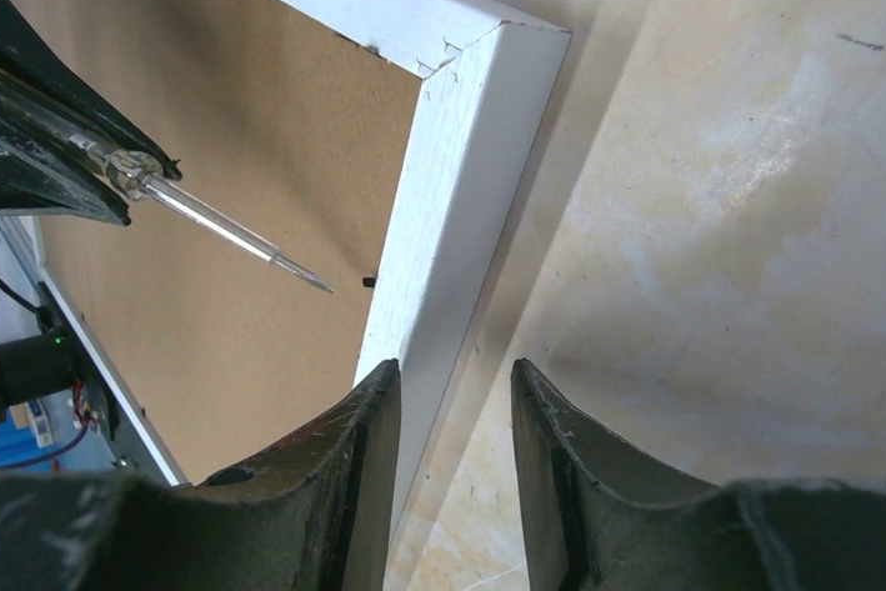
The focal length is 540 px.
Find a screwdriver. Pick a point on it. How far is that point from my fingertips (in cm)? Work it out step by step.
Where the fingertips would meet: pixel (457, 369), depth ≈ 14.9 cm
Screwdriver: pixel (126, 166), depth ≈ 15.9 cm
Forward = object depth - fingertip depth = 15.9 - 14.9 = 1.0 cm
Right of the fingertips ≈ -9.8 cm
Down from the fingertips ≈ -5.8 cm
Straight-line distance = √(forward² + right² + down²) = √(1.0² + (-9.8)² + (-5.8)²) = 11.4 cm
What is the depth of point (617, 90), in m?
0.12
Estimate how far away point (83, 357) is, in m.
0.53
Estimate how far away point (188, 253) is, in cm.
26.3
